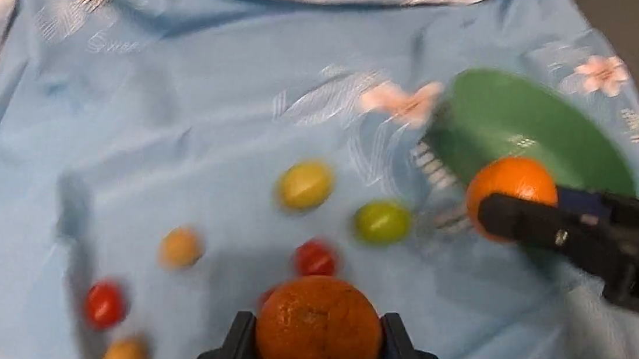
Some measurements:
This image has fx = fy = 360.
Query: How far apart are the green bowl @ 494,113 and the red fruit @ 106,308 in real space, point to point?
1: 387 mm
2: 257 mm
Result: 1
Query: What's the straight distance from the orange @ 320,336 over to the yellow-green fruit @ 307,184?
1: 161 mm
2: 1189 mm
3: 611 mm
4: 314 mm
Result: 1
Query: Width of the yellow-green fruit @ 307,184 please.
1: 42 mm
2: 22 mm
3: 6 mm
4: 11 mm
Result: 1
